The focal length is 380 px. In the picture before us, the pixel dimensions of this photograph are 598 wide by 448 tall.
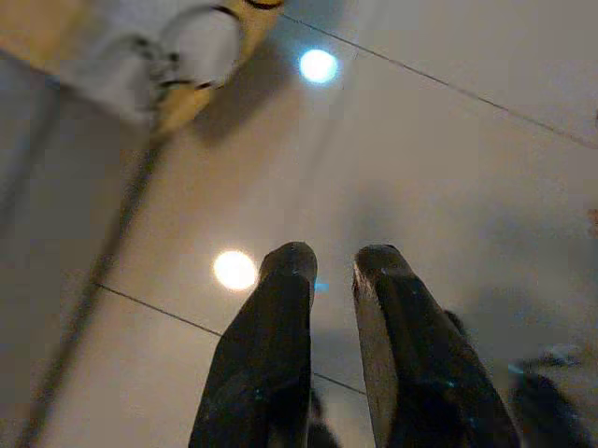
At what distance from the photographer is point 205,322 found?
64.2cm

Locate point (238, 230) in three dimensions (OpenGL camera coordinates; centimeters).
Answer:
(-10.5, -0.9, -64.6)

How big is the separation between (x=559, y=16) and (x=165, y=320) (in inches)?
39.50

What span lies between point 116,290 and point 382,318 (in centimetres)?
66.2

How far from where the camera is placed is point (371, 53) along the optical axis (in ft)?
2.314

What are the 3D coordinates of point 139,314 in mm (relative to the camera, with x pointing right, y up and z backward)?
(-268, -148, -632)

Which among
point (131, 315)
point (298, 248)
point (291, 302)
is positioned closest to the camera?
point (291, 302)

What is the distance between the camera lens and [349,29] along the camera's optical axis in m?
0.704

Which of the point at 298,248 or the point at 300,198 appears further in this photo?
the point at 300,198

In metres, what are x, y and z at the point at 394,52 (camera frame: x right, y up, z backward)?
(0.177, 0.326, -0.716)

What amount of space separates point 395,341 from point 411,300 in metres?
0.010

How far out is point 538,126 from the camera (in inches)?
29.23

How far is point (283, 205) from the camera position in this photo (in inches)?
25.75

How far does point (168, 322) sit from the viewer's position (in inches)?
25.13

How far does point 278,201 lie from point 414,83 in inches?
13.34

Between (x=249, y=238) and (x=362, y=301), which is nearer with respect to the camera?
(x=362, y=301)

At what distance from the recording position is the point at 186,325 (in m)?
0.640

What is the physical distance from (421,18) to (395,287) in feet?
2.711

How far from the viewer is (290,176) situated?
2.173 feet

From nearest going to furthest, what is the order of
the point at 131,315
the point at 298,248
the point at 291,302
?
the point at 291,302 → the point at 298,248 → the point at 131,315

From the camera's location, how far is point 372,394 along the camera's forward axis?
7.8 cm

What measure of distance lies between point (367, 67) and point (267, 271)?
2.283 ft

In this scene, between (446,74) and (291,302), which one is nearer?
(291,302)
